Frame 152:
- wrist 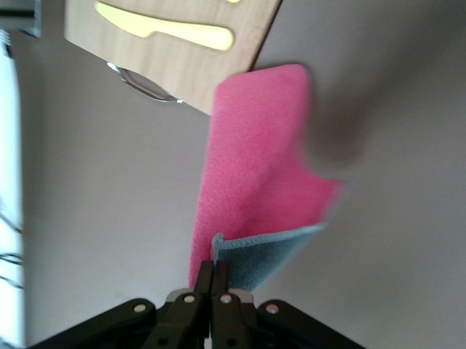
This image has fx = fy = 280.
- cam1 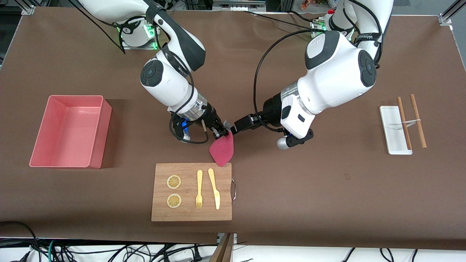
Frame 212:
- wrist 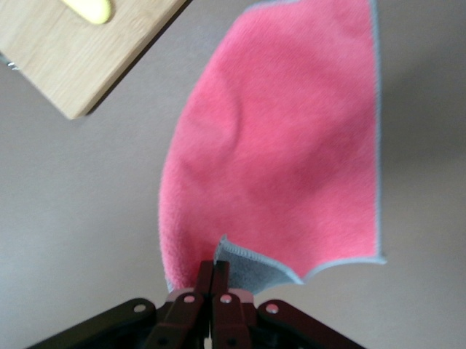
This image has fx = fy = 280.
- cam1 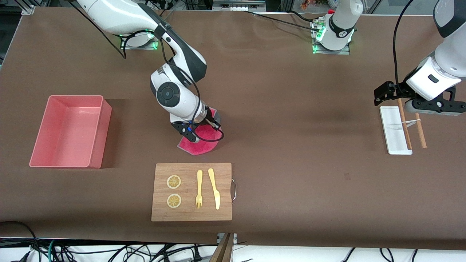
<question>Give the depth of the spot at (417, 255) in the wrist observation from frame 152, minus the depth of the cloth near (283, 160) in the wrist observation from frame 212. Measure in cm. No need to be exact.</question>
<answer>14 cm</answer>
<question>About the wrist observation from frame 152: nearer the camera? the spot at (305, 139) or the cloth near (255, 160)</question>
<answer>the cloth near (255, 160)</answer>
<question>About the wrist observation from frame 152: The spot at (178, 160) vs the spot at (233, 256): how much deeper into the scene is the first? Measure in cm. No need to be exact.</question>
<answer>approx. 26 cm</answer>
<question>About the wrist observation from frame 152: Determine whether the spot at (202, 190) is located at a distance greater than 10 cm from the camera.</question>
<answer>yes</answer>
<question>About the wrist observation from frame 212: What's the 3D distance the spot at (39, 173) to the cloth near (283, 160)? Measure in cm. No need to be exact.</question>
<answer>approx. 24 cm</answer>
